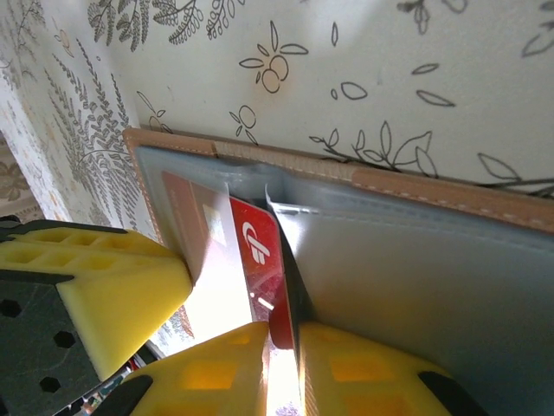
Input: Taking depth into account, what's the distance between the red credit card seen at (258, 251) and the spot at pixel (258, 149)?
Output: 2.6 centimetres
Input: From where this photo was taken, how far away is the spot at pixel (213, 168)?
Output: 9.0 centimetres
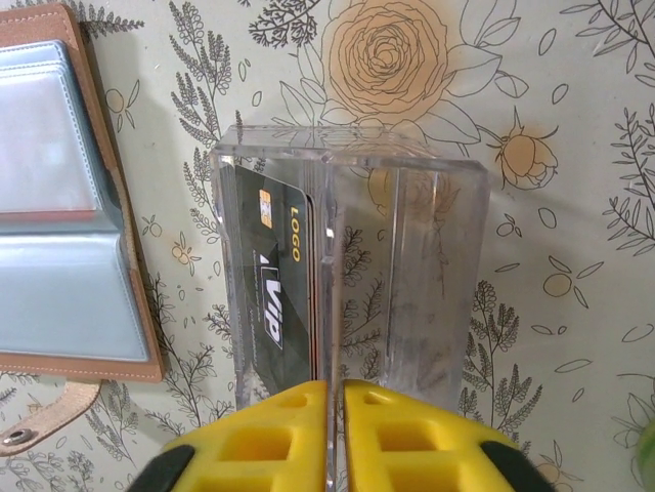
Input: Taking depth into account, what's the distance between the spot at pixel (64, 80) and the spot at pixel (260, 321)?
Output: 11.1 centimetres
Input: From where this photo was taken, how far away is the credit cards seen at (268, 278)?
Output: 12.9 centimetres
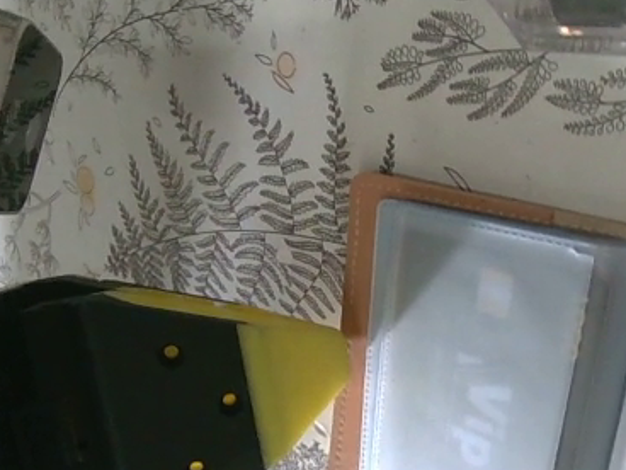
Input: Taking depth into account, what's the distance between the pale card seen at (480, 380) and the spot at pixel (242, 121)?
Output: 11.5 centimetres
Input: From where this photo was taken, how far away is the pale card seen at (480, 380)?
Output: 15.6 centimetres
